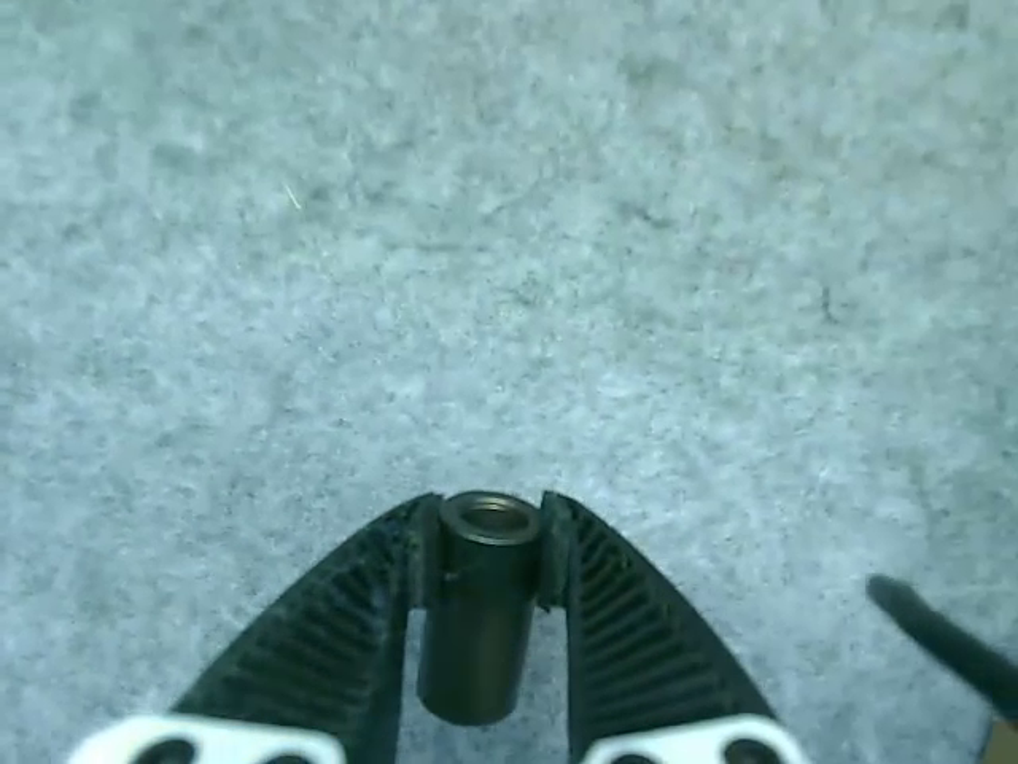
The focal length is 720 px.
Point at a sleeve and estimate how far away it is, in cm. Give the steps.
Position in the image: (482, 621)
Edges: (463, 725), (484, 492)
Span in pixels = √((484 - 463)² + (725 - 492)²) = 234 px
Actual span ≈ 3.7 cm
Distance from the camera = focal length · actual span / span in pixels = 720 · 3.7 / 234 = 11.4 cm
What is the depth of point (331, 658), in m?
0.084
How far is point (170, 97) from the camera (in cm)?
15.5
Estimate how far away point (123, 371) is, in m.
0.165
